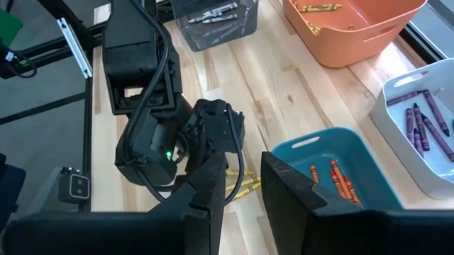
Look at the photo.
**Lateral offset direction of the orange crayon seen at (x=313, y=170) relative to the TCP: left or right?**
right

**Relative to the gripper's current aim, how far over and up or down is the white bin seen at (x=426, y=166) in cm? A rough figure will do. Say it as you would aloud.**
right twenty-eight centimetres, down eleven centimetres

**Compute the depth of the teal bin seen at (x=335, y=144) in camera coordinates. Answer in cm. A rough figure will do. Say it as you would aloud.**
thirty-eight centimetres

**What is the projected distance from the fingertips to the white bin seen at (x=426, y=166) along the approach direction in cm? A rough figure will do. Say it as you would aloud.**
nineteen centimetres

**Figure out whether the teal bin seen at (x=335, y=144) lies left or right of the hand.**
right

